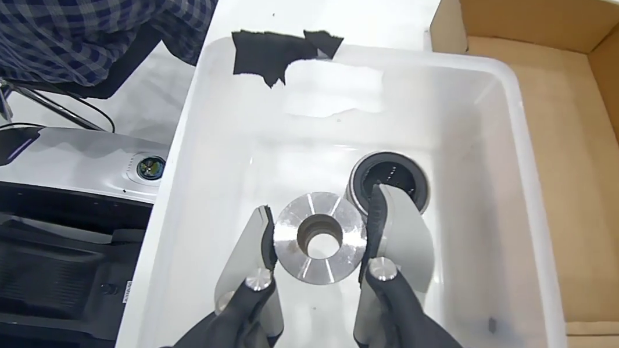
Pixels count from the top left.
will need to grip the silver disc, how wide is it
Report lengths in millimetres. Leave out the unit.
36
How far is the silver disc from where the picture was taken? Report lengths in millimetres. Leave out the unit.
109
Tell me the distance from the viewpoint to the bin. Report lengths in millimetres. Leave out the unit.
164
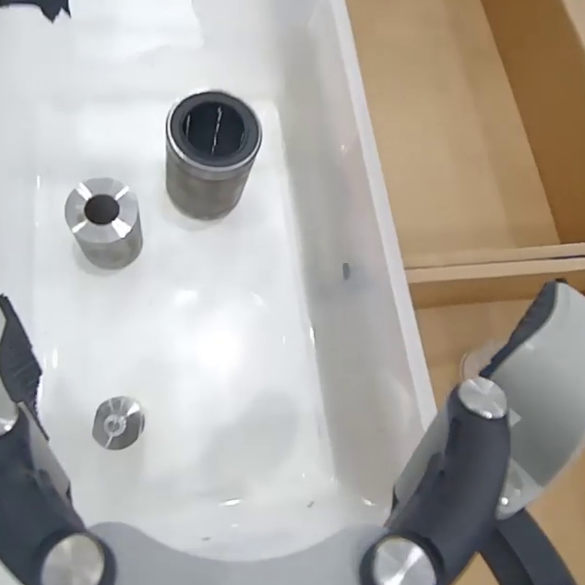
will need to grip the small metal disc, how wide is it
Report lengths in millimetres. Leave out the unit.
24
How far is the bin from where the picture was taken? Report lengths in millimetres. Leave out the unit.
213
Tell me the distance from the viewpoint to the holed metal cylinder. Report lengths in millimetres. Leave out the unit.
246
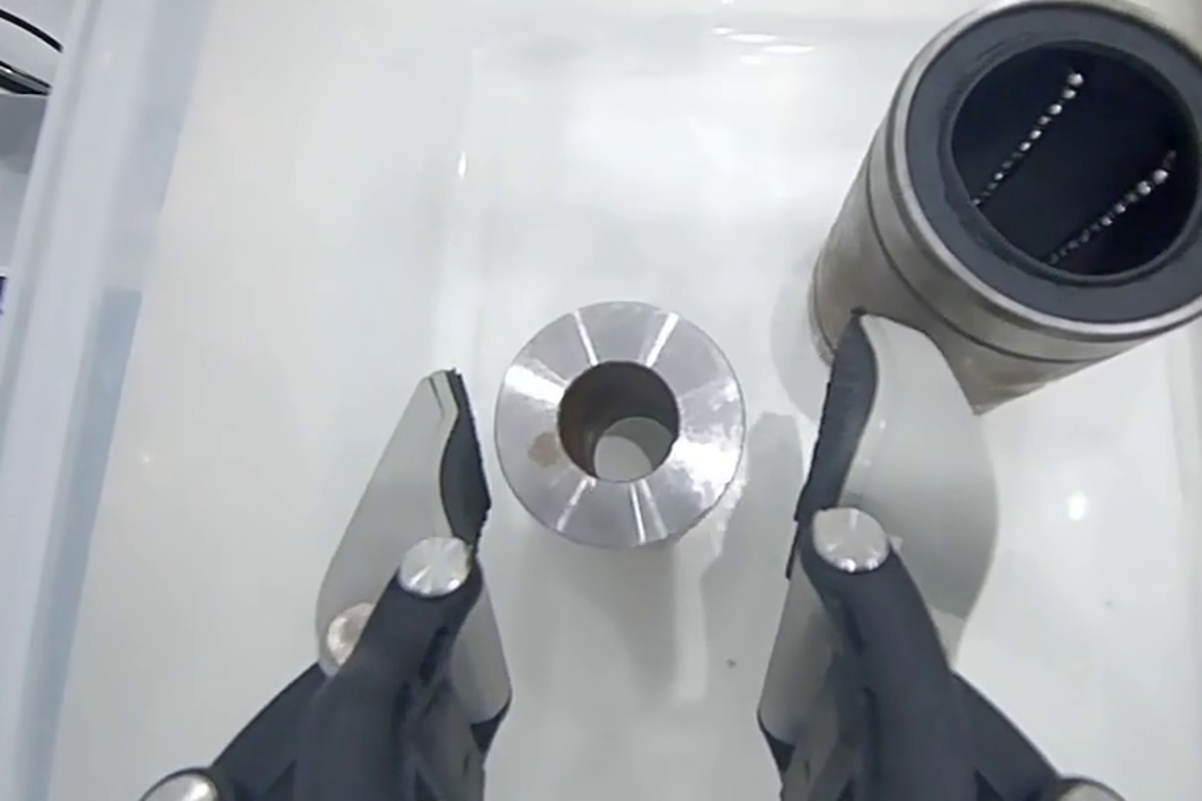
will need to grip the metal bushing, how wide is it
Report lengths in millimetres. Leave out the unit.
38
How far is the metal bushing from where the picture was taken? Report lengths in millimetres. Leave out the unit.
111
